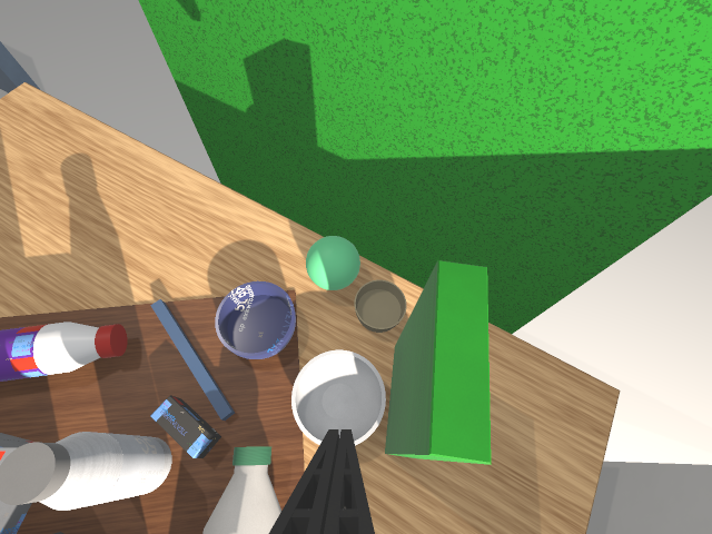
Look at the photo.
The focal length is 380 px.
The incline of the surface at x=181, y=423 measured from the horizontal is 0 deg.
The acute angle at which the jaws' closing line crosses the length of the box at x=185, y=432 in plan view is 38 deg.
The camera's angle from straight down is 26 deg.
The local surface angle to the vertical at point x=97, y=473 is 19 deg.
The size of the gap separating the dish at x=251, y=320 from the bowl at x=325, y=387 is 3 cm.
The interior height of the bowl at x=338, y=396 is 3 cm.
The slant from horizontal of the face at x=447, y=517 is 0 deg.
